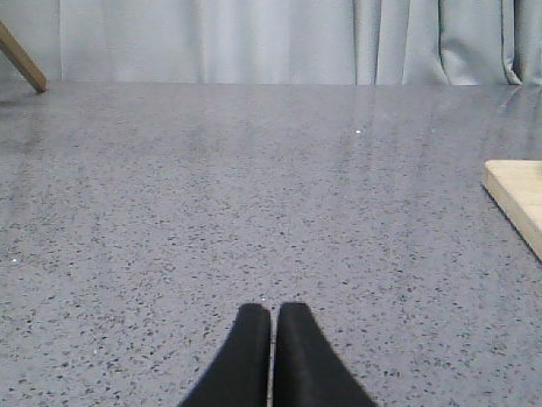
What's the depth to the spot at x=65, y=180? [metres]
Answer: Its depth is about 0.44 metres.
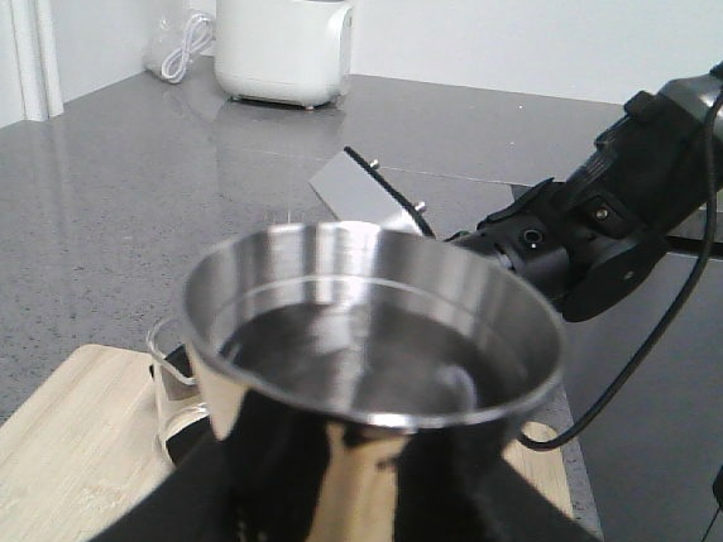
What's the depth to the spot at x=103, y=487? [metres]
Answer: Its depth is about 0.28 metres.
